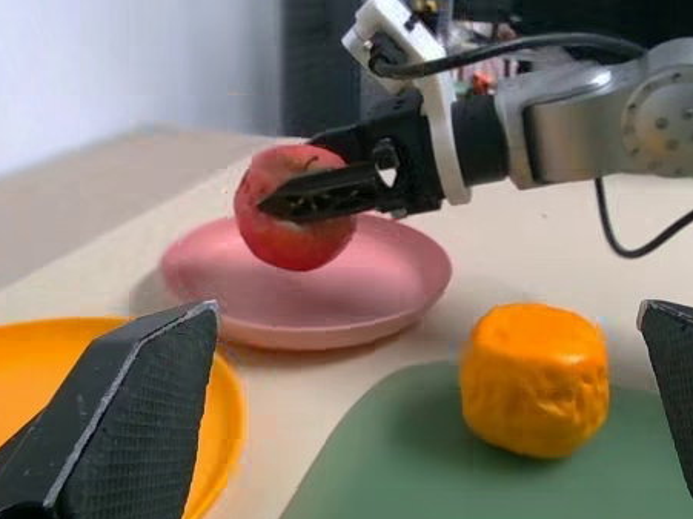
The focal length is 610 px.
### In a Ken Burns effect going from the apple to the orange-yellow round fruit near (x=533, y=363), does the view drift right or left?
Right.

### If a person has spotted the orange-yellow round fruit near (x=533, y=363), is looking rightward in the picture the right advice for finding the apple?
No.

